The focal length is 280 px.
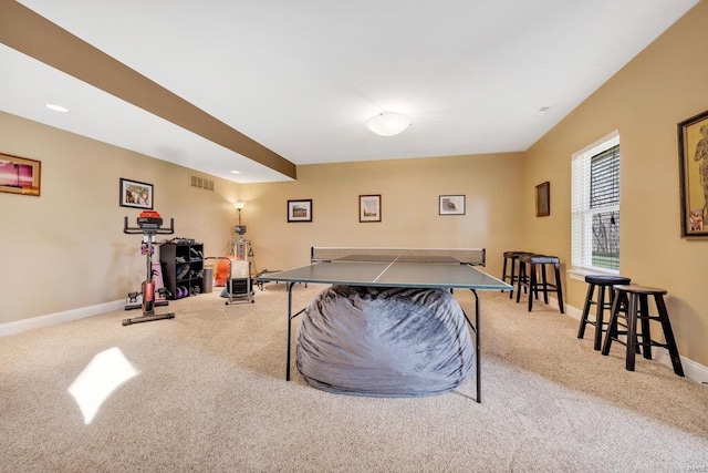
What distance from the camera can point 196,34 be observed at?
220 cm

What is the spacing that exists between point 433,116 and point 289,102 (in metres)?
1.90

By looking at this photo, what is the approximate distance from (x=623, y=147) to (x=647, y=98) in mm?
449

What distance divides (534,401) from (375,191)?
470 cm

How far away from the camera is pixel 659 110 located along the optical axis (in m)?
2.25

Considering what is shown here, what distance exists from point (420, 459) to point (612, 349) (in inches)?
94.2

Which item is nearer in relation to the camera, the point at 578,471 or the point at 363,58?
the point at 578,471

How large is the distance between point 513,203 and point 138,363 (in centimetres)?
598

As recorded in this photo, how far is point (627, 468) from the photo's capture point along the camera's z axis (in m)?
1.24

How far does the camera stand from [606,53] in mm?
2447

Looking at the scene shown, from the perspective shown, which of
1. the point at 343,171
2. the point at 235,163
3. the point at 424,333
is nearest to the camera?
the point at 424,333

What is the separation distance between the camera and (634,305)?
2.11 meters

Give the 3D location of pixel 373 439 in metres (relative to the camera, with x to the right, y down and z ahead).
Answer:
(0.10, 1.04, 1.43)

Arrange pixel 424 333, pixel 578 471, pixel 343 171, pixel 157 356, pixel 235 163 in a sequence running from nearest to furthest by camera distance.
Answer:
pixel 578 471
pixel 424 333
pixel 157 356
pixel 235 163
pixel 343 171

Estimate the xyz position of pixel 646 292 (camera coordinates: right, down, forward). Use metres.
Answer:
(2.16, 0.42, 2.04)

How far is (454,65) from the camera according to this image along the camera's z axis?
2617 millimetres

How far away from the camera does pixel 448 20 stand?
206cm

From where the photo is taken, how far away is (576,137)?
11.4 feet

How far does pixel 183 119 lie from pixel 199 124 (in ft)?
0.83

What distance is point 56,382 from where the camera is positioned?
78.0 inches

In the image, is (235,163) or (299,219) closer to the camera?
(235,163)

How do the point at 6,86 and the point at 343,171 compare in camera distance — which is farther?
the point at 343,171

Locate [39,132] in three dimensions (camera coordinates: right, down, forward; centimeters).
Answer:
(-366, -121, 322)
